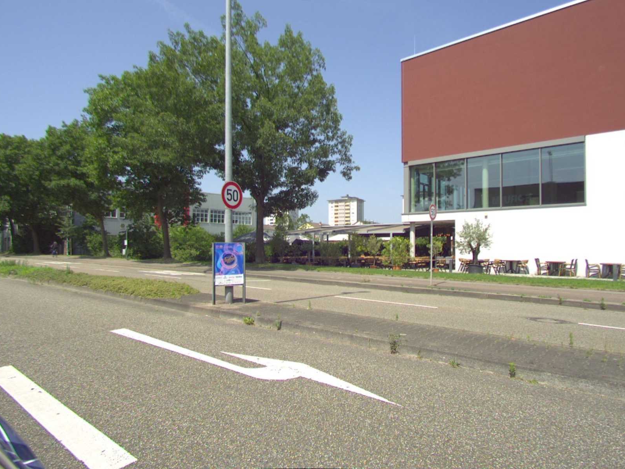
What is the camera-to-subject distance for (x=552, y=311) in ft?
31.7

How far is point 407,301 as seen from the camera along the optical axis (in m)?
11.2

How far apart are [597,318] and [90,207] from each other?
41.8 metres

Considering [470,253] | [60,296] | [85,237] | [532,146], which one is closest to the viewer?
[60,296]

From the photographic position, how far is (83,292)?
1155 cm

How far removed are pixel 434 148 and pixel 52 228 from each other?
181ft

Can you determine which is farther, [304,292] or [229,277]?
[229,277]

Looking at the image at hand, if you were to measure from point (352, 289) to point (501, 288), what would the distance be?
5.29 m

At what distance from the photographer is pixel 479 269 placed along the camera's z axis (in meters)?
20.1

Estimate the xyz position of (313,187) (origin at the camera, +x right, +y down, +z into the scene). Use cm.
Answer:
(7, -285, 2408)

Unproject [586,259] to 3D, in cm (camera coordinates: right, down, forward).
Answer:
(1417, 124, 2028)

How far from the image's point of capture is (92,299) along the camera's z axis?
388 inches

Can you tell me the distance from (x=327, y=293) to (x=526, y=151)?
16531 millimetres

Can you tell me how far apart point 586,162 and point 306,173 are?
1452 centimetres

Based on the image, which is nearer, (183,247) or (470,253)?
(470,253)

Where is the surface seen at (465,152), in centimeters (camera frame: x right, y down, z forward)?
(952, -497, 2444)

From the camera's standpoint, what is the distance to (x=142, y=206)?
1287 inches

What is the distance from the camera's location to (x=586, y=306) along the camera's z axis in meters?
10.8

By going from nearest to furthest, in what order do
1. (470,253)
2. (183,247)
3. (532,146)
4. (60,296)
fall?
1. (60,296)
2. (532,146)
3. (470,253)
4. (183,247)

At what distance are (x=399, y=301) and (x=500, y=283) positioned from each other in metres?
6.22

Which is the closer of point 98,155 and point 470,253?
point 470,253

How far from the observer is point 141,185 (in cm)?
3206

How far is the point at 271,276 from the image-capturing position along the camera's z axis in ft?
63.3
